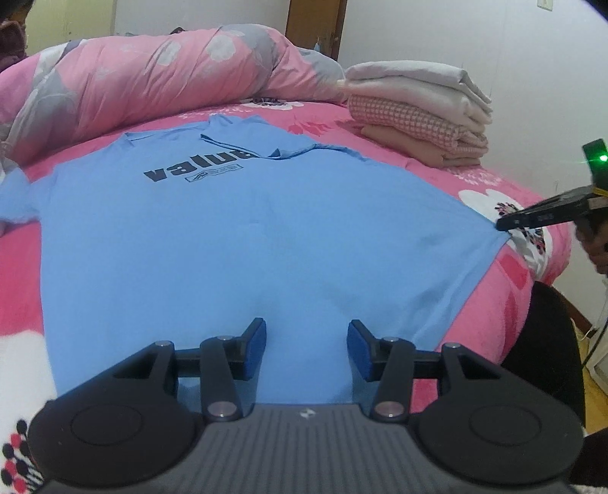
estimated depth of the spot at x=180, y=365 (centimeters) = 9.0
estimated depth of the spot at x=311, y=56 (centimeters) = 86.8
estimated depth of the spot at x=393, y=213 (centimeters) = 29.9
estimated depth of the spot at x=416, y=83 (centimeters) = 43.8
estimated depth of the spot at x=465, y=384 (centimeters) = 6.4
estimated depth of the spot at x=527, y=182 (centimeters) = 104.3
